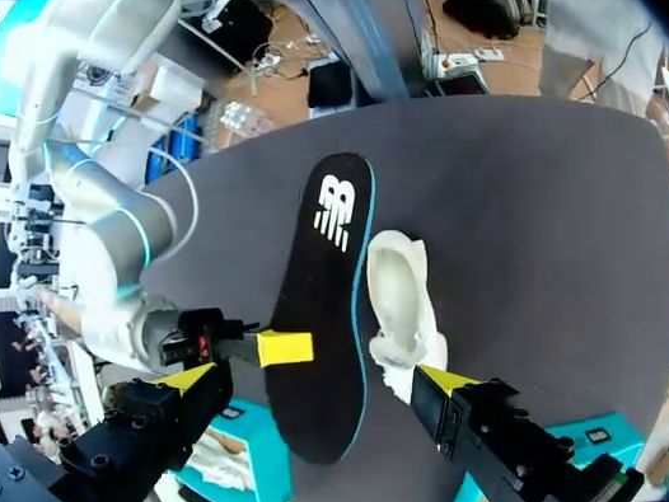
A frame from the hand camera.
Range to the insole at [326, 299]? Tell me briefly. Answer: The depth of the insole at [326, 299] is 0.191 meters.
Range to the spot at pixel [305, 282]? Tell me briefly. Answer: The depth of the spot at pixel [305, 282] is 0.200 meters.
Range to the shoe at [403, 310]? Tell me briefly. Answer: The depth of the shoe at [403, 310] is 0.381 meters.
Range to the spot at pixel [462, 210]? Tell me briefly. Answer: The depth of the spot at pixel [462, 210] is 0.419 meters.
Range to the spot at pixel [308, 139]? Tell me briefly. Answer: The depth of the spot at pixel [308, 139] is 0.540 meters.
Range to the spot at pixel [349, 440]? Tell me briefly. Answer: The depth of the spot at pixel [349, 440] is 0.169 meters.
